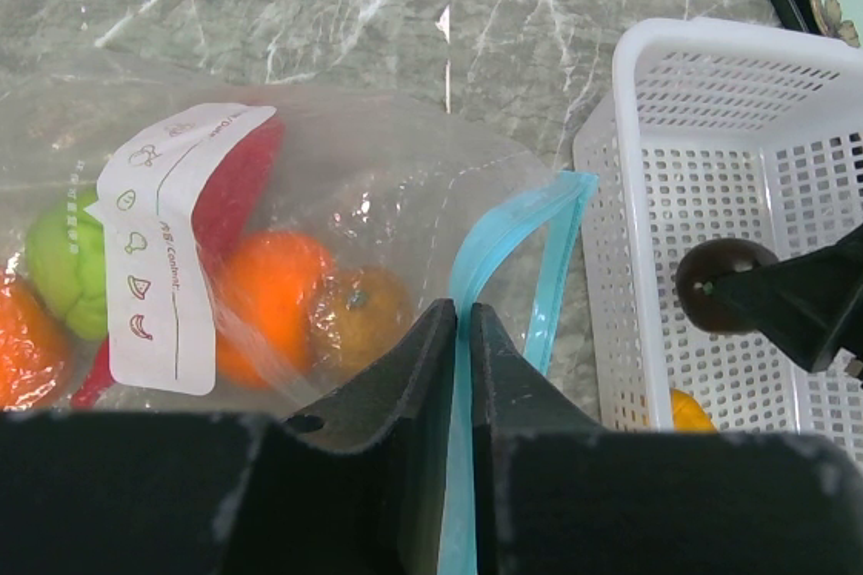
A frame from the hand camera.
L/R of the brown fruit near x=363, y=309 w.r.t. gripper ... left
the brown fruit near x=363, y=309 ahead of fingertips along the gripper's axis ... 6.3cm
